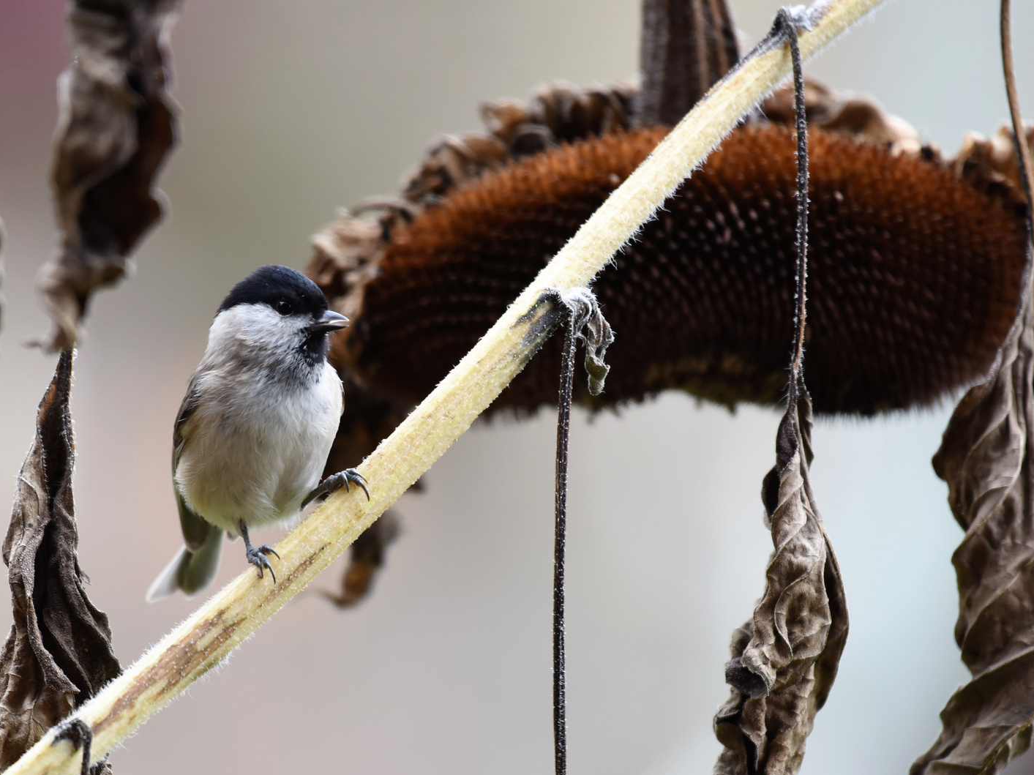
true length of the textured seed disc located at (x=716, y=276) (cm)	17.0
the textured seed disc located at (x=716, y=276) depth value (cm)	41.9
